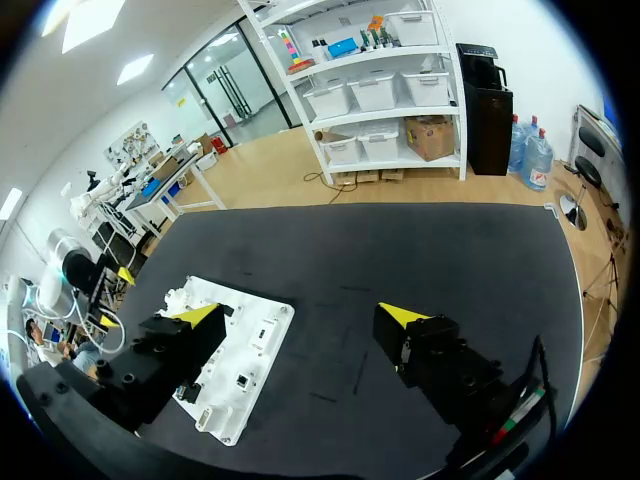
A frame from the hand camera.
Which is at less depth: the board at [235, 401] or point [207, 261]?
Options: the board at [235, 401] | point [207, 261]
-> the board at [235, 401]
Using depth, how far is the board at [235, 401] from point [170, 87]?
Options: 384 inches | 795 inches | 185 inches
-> 185 inches
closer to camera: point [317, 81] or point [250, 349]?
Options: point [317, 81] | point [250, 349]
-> point [250, 349]
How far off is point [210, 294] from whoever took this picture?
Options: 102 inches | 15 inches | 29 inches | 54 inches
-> 15 inches
